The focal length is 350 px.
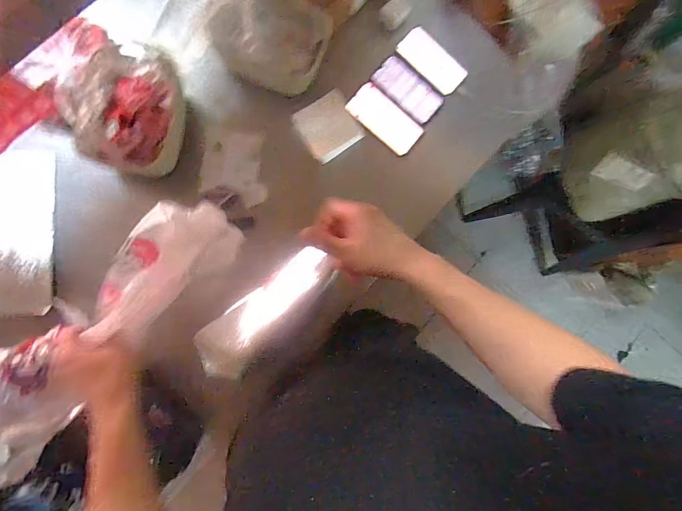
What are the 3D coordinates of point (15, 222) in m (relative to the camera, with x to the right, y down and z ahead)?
(-0.631, -0.065, 0.686)

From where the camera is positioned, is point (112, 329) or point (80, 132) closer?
point (112, 329)

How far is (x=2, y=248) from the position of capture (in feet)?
2.245

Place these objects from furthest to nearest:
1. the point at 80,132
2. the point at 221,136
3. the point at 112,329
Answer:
the point at 221,136, the point at 80,132, the point at 112,329

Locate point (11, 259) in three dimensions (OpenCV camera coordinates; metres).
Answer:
(-0.649, 0.008, 0.697)

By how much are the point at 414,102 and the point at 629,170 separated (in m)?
0.696

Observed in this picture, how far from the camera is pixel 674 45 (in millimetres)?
855

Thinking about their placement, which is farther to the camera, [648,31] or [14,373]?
[648,31]

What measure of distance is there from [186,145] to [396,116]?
1.395 feet

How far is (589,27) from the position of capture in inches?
28.79

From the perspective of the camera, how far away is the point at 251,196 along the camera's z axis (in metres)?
0.710

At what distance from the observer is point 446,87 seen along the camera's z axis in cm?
74.6

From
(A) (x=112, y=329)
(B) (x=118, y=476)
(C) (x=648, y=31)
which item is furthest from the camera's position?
(C) (x=648, y=31)

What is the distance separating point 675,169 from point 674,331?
90.0cm

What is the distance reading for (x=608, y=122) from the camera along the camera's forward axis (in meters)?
1.068

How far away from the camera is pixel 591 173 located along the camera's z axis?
3.595 ft

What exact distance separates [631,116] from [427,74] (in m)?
0.682

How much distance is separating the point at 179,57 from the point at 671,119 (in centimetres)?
117.3

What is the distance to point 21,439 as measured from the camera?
0.590 meters

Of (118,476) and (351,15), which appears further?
(351,15)

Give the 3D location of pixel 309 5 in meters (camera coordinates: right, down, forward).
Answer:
(-0.056, -0.441, 0.624)

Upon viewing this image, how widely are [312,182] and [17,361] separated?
0.593m

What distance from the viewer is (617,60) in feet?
3.292
